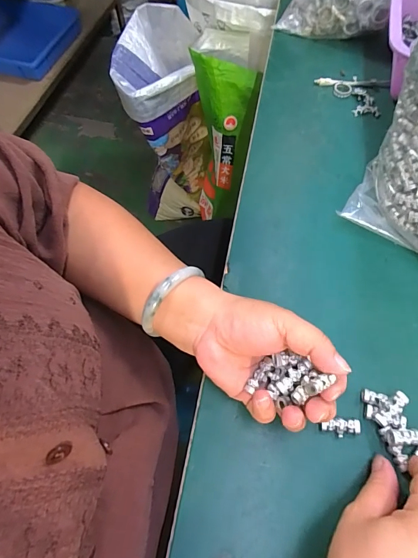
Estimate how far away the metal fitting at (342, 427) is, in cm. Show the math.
Edge pixels: (319, 427), (361, 427)
Real size ≈ 3.2 cm
Size in the image = 361 - 319 = 42 px
Focal length ≈ 340 px
Distance from the camera = focal length × real size / size in the image = 340 × 3.2 / 42 = 25.9 cm
